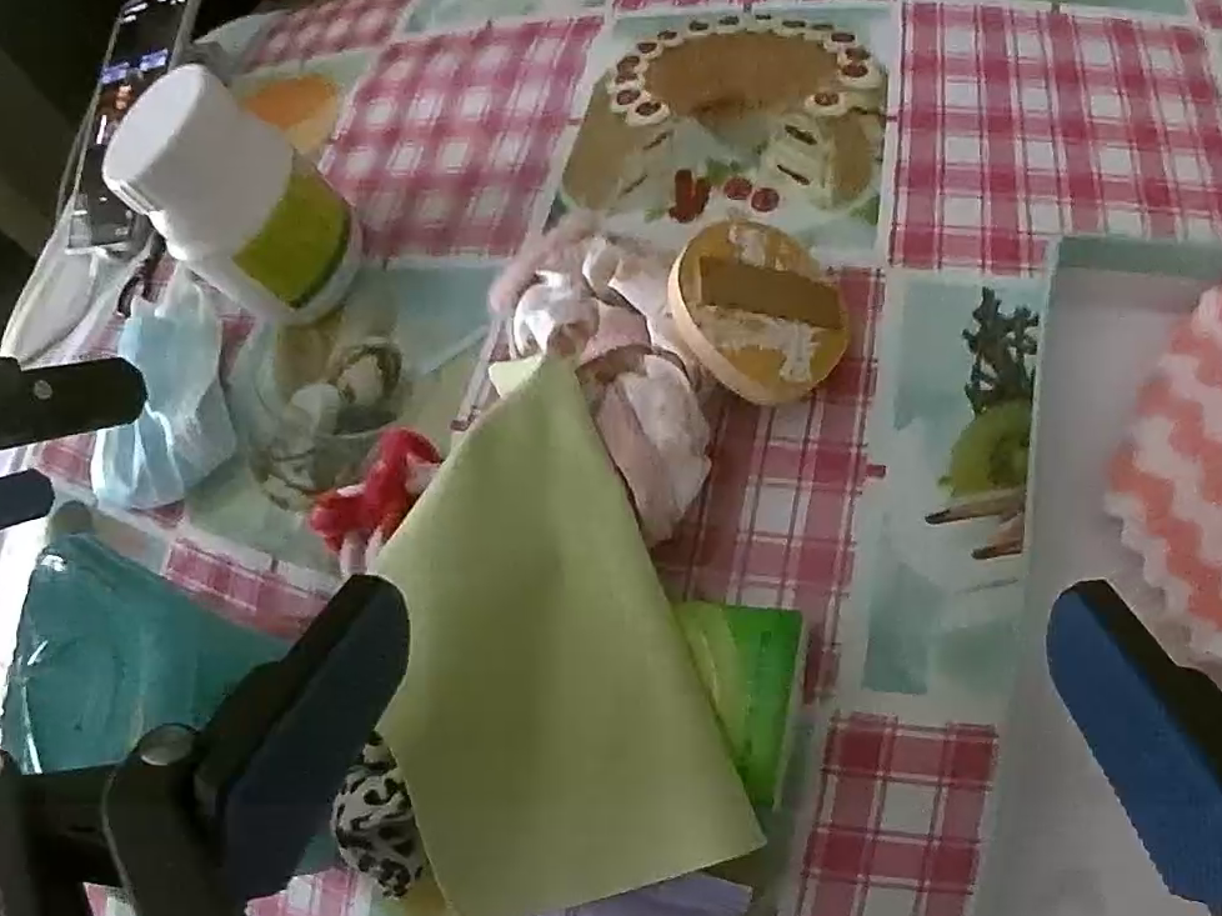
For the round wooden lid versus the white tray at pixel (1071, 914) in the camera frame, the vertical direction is up.
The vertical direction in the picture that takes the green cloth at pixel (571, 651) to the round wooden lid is up.
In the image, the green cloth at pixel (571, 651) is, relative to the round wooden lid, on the left.
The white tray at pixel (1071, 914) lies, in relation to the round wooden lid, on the right side of it in the image.
